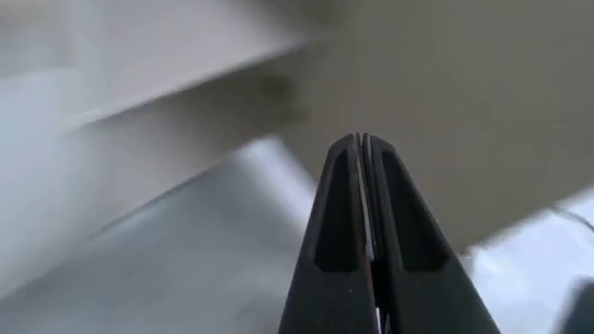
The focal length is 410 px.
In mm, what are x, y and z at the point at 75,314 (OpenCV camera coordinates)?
(-337, 226, 647)

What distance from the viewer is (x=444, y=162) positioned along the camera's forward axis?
54.6 centimetres

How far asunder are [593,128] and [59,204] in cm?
58.9

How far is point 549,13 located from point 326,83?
1.008ft

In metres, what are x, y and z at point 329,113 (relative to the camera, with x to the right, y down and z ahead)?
(0.051, -0.083, 0.634)

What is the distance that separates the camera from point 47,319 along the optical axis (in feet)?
2.07

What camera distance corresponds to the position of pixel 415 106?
1.728 feet

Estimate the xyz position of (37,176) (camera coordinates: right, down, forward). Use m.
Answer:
(-0.246, 0.010, 0.408)

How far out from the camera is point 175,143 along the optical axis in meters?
0.70

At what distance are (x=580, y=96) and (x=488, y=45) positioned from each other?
4.20 inches

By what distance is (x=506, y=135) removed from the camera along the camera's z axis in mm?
467

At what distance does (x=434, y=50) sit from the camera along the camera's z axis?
46.8 centimetres

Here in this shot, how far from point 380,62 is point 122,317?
0.56 m

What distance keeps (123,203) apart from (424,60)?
469 millimetres

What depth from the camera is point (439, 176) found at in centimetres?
56.4

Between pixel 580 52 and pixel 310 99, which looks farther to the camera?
pixel 310 99

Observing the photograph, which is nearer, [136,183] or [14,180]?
[14,180]

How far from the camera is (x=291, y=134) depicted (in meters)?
0.72

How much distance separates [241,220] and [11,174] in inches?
19.18

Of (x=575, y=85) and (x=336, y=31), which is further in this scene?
(x=336, y=31)

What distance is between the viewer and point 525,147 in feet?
1.50
